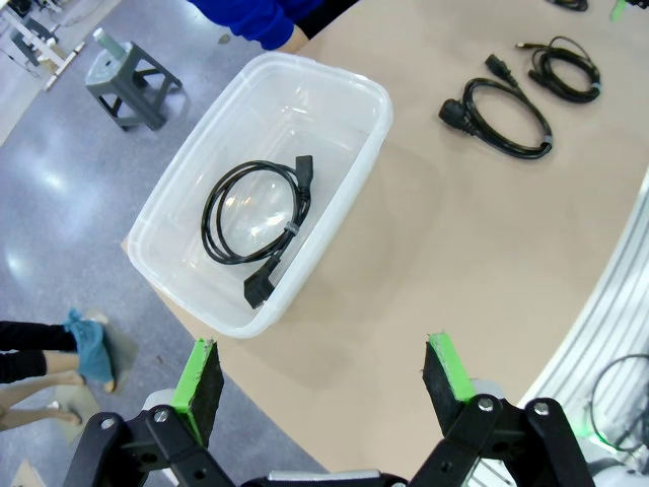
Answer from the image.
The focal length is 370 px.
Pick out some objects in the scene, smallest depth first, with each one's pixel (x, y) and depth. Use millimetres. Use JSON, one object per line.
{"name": "coiled black cable", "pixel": [258, 287], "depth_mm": 431}
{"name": "coiled black cable", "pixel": [462, 115], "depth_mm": 464}
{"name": "coiled black cable", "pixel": [542, 73], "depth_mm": 483}
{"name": "clear plastic bin", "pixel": [280, 108], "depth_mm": 513}
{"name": "gray plastic stool", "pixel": [116, 77], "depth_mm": 1370}
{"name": "blue cloth", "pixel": [94, 363], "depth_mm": 1379}

